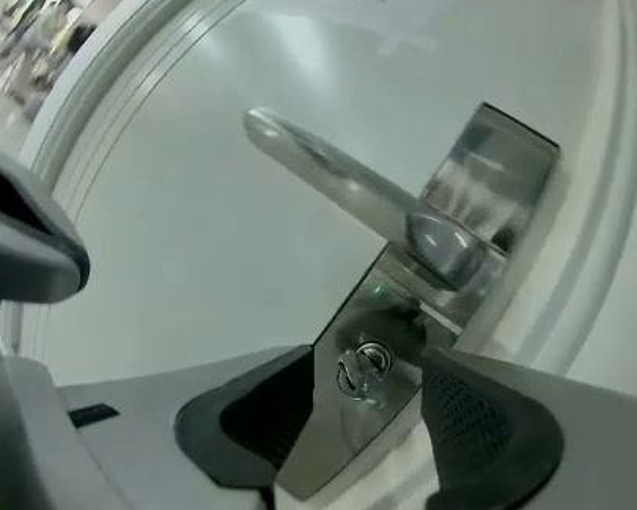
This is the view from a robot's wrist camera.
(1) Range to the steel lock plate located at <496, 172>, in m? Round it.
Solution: The depth is 0.12 m.
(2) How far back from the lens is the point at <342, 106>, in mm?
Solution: Close to 175 mm.
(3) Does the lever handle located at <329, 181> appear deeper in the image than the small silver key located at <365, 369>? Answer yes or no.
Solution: No
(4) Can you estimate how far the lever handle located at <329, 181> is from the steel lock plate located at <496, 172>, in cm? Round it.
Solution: Just about 12 cm.
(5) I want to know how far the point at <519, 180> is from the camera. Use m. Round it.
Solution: Estimated at 0.11 m.
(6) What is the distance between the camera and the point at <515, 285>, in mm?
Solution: That's 113 mm.
